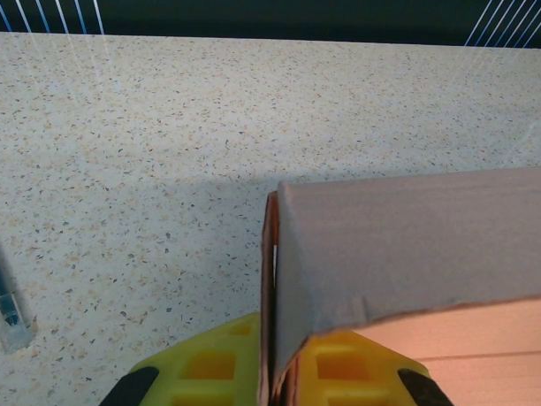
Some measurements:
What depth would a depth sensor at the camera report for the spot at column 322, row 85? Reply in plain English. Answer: The range from the camera to the spot at column 322, row 85 is 37 centimeters.
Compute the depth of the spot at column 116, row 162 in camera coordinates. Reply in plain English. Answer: The camera depth at the spot at column 116, row 162 is 27 centimeters.
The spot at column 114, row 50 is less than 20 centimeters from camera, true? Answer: No
